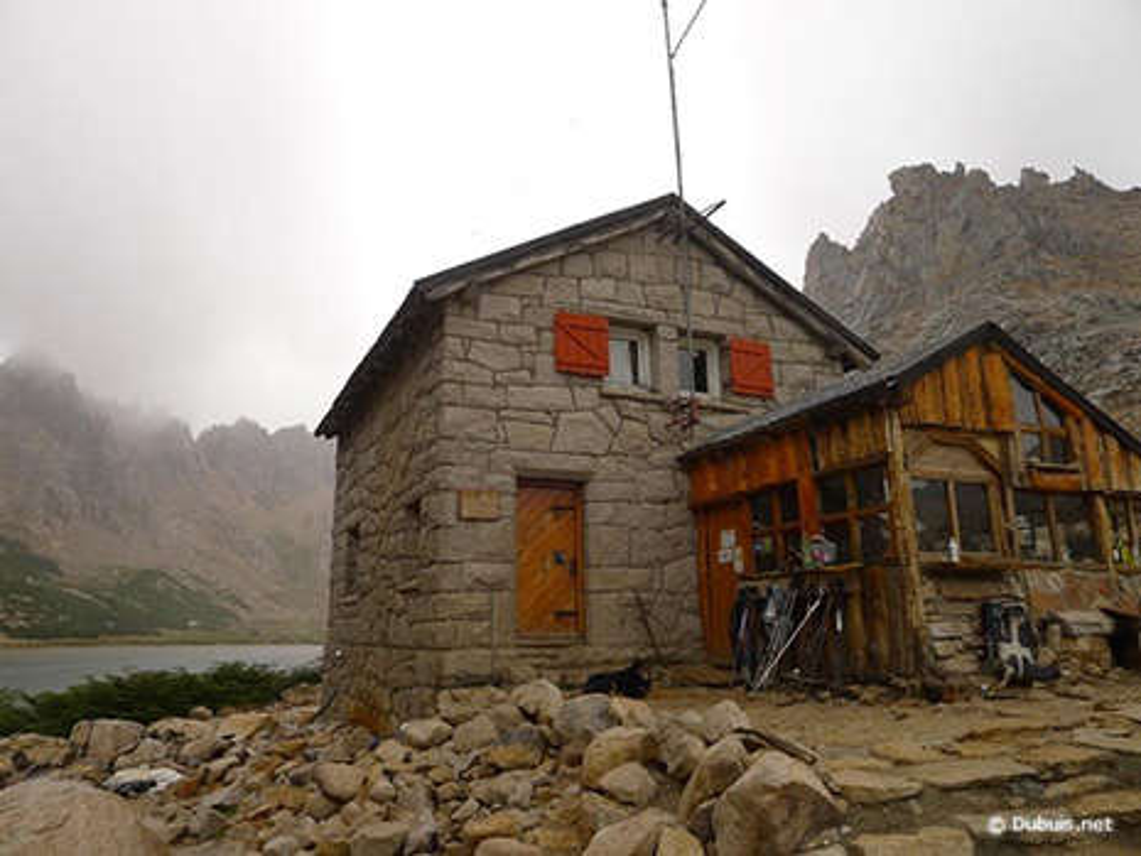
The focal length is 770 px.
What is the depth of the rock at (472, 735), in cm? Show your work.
Edges: (452, 747), (495, 725)
True span ~ 35.8 cm
Span in pixels = sqrt((495 - 452)**2 + (747 - 725)**2) = 48 px
Distance = focal length * true span / span in pixels = 770 * 35.8 / 48 = 574.3 cm
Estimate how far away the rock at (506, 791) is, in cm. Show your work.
Edges: (473, 785), (533, 789)
True span ~ 37.9 cm
Span in pixels = sqrt((533 - 473)**2 + (789 - 785)**2) = 60 px
Distance = focal length * true span / span in pixels = 770 * 37.9 / 60 = 486.4 cm
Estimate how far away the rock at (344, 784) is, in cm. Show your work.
Edges: (315, 777), (366, 777)
True span ~ 37.4 cm
Span in pixels = 366 - 315 = 51 px
Distance = focal length * true span / span in pixels = 770 * 37.4 / 51 = 564.7 cm
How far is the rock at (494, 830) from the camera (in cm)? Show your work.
Edges: (460, 837), (520, 822)
True span ~ 34.9 cm
Span in pixels = sqrt((520 - 460)**2 + (837 - 822)**2) = 62 px
Distance = focal length * true span / span in pixels = 770 * 34.9 / 62 = 433.4 cm
